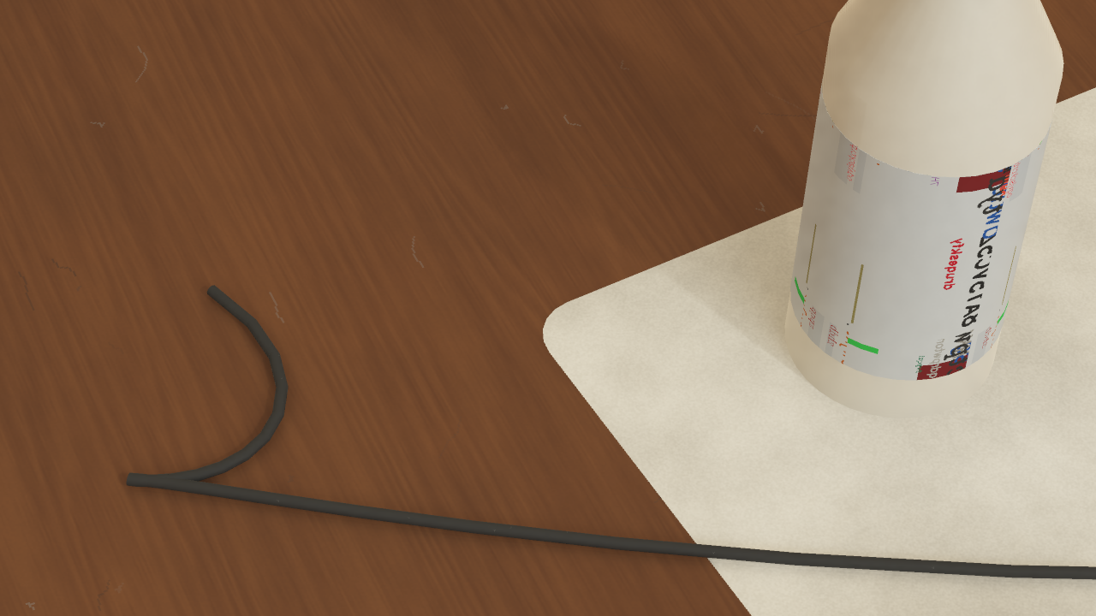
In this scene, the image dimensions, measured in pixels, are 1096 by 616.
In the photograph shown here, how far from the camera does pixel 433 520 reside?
677mm

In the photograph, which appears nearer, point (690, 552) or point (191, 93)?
point (690, 552)

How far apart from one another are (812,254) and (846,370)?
34 millimetres

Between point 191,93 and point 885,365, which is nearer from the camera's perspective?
point 885,365

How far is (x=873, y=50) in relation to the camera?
63.7cm

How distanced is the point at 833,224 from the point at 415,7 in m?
0.188

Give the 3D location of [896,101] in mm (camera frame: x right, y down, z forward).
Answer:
(81, -48, 635)

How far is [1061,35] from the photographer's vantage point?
0.813 metres

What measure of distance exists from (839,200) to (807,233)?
0.083 ft

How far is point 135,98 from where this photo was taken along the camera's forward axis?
30.67 inches

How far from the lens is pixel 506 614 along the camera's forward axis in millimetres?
662

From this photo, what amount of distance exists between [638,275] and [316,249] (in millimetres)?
87

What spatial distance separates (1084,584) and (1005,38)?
0.461 feet

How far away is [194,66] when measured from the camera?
2.589ft

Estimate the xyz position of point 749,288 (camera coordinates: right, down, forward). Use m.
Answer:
(0.054, -0.005, 0.738)

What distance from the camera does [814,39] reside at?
0.807 m

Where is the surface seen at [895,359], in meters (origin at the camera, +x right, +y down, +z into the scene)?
(0.088, 0.013, 0.693)

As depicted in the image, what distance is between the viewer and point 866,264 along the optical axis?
0.673 metres

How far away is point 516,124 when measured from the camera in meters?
0.778

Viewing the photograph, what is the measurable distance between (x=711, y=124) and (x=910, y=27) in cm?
15.7
